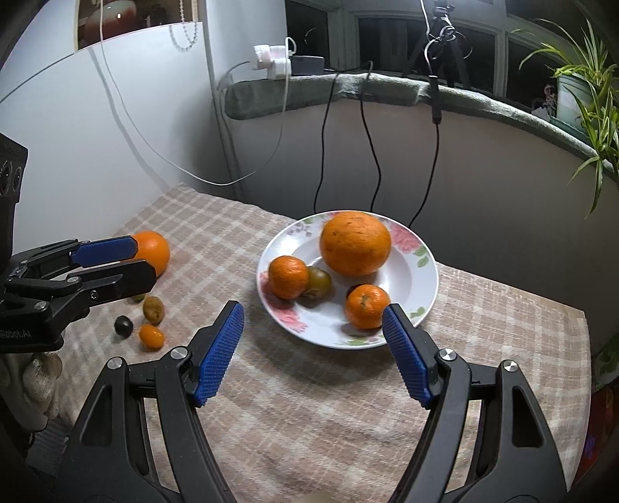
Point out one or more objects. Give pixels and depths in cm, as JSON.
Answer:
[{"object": "plate", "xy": [423, 279], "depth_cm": 21.2}]

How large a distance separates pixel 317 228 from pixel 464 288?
188 mm

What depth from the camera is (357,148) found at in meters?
0.368

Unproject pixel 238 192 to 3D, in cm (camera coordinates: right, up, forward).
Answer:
(-20.3, 14.4, 63.3)

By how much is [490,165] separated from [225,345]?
1.222 ft

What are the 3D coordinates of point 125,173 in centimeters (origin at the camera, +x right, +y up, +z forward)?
(-37.2, 14.3, 35.3)

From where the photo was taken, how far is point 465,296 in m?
0.218

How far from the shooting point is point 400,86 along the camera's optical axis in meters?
0.267

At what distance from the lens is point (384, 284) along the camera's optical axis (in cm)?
23.6

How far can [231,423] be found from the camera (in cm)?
14.3

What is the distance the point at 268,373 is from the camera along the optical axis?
0.180 m

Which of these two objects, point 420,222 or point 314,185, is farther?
point 314,185

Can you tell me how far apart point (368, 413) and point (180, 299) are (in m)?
0.229

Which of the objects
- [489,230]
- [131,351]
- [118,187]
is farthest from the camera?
[118,187]

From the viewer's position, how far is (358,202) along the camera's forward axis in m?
0.431

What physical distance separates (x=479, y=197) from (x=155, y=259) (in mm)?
464

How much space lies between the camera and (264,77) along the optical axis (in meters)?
0.426

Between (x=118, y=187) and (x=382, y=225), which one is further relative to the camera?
(x=118, y=187)
